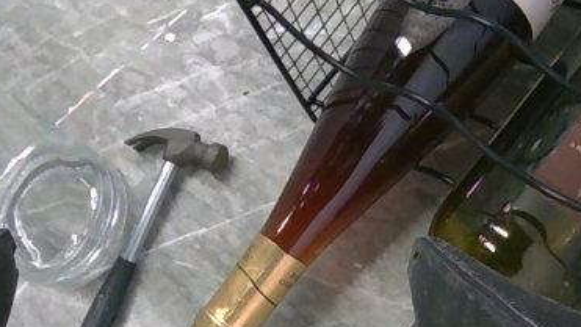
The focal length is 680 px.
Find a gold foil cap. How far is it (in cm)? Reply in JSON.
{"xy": [265, 273], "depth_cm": 33.0}
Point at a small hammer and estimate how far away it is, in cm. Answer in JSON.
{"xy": [187, 154], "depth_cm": 41.2}
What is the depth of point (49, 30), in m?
0.503
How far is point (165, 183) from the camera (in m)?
0.414
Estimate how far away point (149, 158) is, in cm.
43.6
